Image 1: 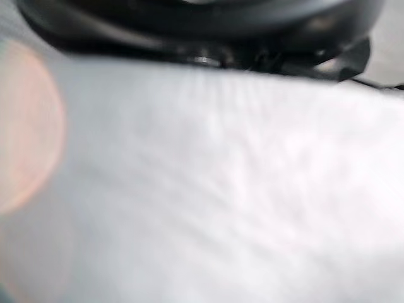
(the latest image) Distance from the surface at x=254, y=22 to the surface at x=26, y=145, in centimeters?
20.0

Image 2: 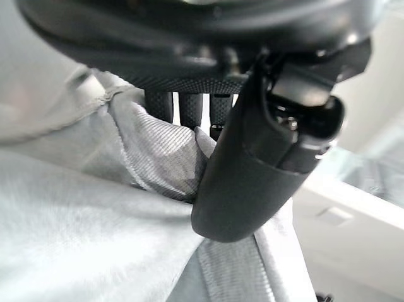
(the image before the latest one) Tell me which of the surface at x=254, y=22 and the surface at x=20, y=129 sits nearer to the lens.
surface at x=254, y=22

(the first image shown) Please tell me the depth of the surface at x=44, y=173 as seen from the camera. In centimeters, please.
15.4

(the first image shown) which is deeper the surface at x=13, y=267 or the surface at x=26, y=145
surface at x=26, y=145

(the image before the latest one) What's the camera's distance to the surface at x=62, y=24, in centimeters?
13.9

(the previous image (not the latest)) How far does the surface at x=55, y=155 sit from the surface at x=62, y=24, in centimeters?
10.1

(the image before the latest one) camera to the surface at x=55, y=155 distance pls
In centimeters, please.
15.9

